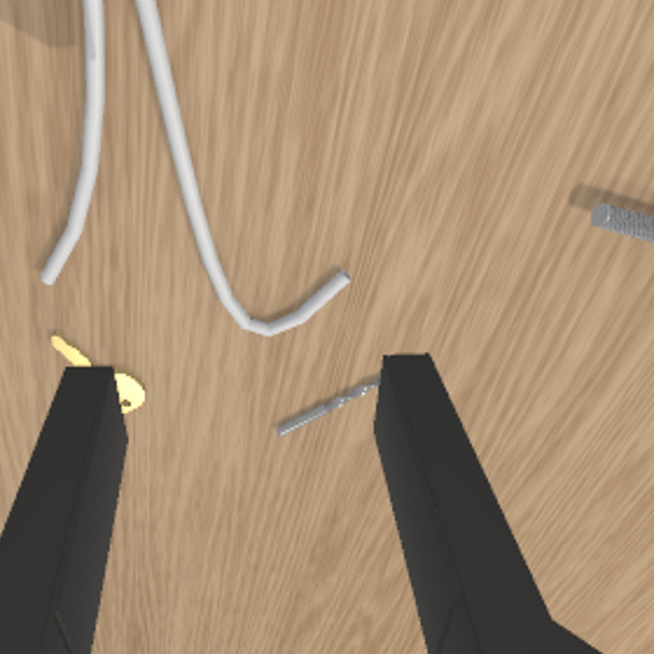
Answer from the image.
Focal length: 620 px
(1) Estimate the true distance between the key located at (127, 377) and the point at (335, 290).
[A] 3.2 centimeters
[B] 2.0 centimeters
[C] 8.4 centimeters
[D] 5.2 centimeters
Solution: [C] 8.4 centimeters
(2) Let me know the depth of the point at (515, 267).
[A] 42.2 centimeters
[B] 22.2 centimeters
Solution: [B] 22.2 centimeters
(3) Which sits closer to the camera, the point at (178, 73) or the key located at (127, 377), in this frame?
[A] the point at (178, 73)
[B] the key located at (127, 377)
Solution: [A] the point at (178, 73)
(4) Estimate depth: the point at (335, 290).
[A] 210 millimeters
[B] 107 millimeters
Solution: [A] 210 millimeters
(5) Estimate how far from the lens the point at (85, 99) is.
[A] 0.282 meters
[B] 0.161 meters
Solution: [B] 0.161 meters
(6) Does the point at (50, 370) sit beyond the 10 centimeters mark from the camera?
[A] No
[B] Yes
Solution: [B] Yes
